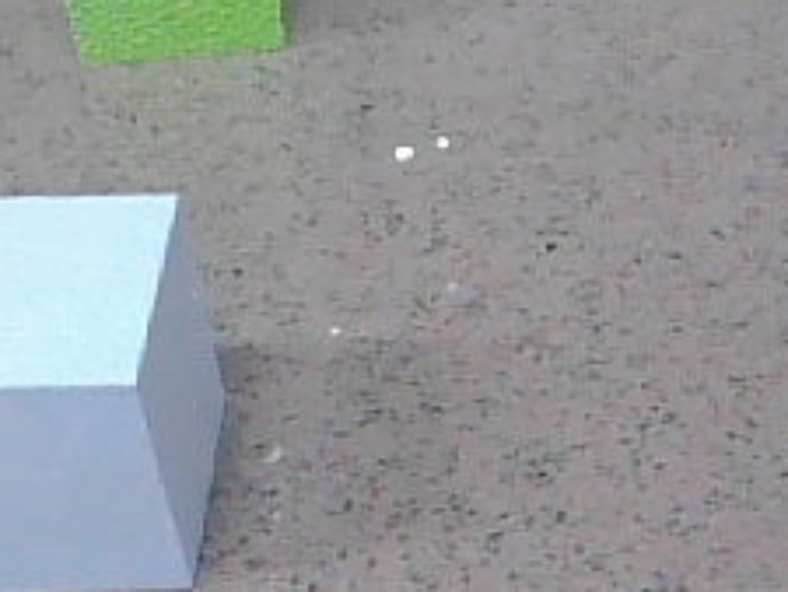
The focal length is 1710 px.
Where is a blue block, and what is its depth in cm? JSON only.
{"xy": [19, 397], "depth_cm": 32.8}
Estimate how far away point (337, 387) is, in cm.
41.4
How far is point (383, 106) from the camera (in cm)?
50.0
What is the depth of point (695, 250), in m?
0.45
